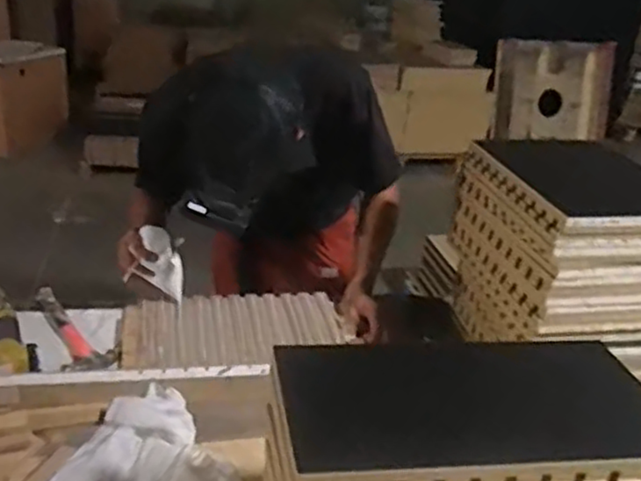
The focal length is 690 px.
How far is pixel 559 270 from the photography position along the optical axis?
92.5 centimetres

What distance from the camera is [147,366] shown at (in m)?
1.019

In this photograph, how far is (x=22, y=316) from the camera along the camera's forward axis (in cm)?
107.3

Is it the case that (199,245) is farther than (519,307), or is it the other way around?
(199,245)

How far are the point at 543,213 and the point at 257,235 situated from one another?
1.978ft

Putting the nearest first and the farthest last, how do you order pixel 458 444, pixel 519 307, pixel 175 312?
pixel 458 444, pixel 519 307, pixel 175 312

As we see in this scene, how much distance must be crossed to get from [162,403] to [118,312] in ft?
0.872

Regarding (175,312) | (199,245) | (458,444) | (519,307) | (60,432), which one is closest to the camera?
(458,444)

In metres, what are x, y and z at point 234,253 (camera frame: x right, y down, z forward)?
(-0.174, 0.026, 1.382)

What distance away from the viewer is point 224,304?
1210 millimetres

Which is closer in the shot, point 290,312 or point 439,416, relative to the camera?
point 439,416

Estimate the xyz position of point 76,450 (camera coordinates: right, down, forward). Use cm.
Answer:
(-31.1, 26.8, 86.1)

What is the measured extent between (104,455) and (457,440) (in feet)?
1.434

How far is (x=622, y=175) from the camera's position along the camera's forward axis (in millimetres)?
1070

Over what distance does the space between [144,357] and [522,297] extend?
56.6cm

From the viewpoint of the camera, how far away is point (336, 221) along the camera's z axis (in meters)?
1.572

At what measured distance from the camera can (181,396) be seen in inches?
37.08

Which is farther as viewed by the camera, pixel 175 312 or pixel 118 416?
pixel 175 312

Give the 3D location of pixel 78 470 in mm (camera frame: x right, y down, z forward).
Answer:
(-298, 284, 832)

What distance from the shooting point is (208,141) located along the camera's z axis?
120.1cm

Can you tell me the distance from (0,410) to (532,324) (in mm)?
732

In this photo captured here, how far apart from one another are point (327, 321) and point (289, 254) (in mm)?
310

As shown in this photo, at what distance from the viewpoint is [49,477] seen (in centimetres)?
82.1
